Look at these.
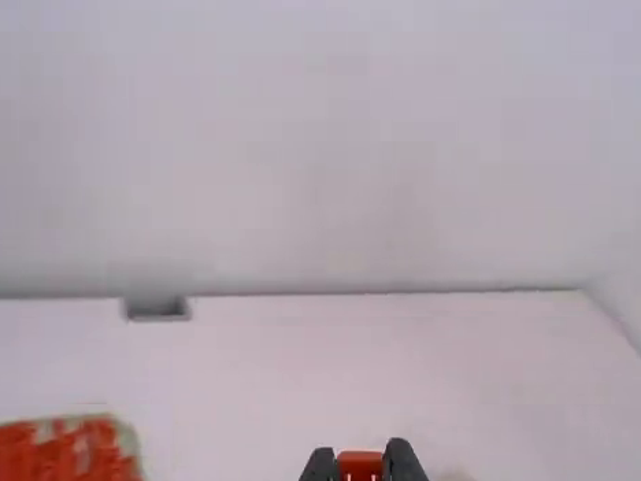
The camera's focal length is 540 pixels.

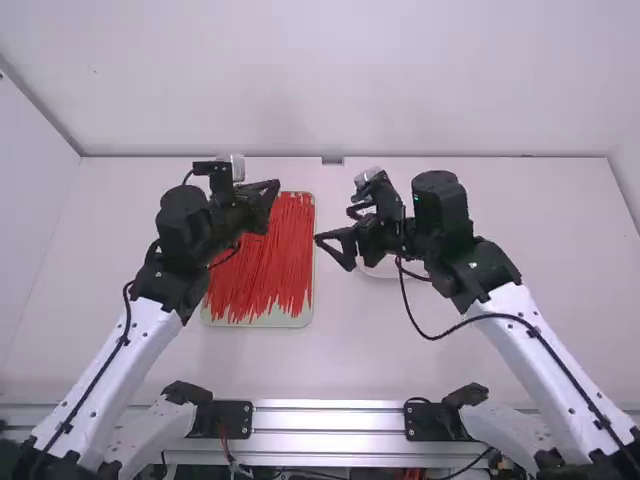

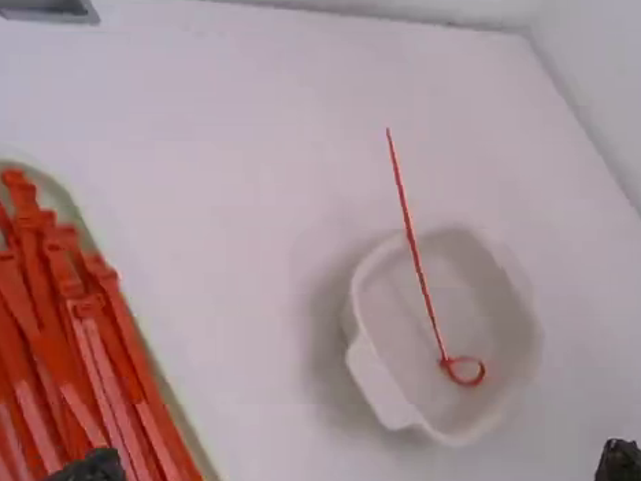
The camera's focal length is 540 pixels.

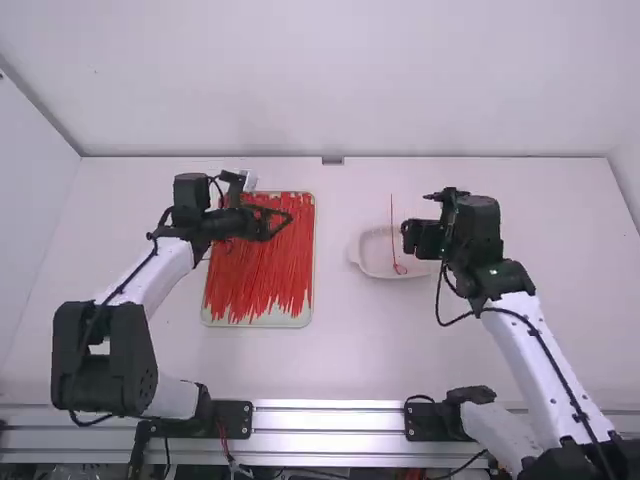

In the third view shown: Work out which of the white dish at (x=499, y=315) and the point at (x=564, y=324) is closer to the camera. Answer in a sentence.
I'd say the white dish at (x=499, y=315).
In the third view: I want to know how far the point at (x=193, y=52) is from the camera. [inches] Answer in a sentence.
Its depth is about 16.5 inches.
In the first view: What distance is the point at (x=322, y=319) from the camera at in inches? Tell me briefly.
24.8 inches or so.
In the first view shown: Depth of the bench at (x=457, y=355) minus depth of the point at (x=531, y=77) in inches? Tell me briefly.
Approximately 3.8 inches.
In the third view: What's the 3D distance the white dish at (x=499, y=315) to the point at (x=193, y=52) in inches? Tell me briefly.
Around 12.8 inches, point to point.
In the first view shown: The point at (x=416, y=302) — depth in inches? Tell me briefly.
Looks like 28.9 inches.
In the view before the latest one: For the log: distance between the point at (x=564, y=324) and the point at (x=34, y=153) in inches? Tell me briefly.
Roughly 19.7 inches.
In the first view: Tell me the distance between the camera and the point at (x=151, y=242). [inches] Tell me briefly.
Maybe 21.0 inches.
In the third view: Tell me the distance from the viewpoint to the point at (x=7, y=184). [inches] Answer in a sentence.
I'd say 10.9 inches.
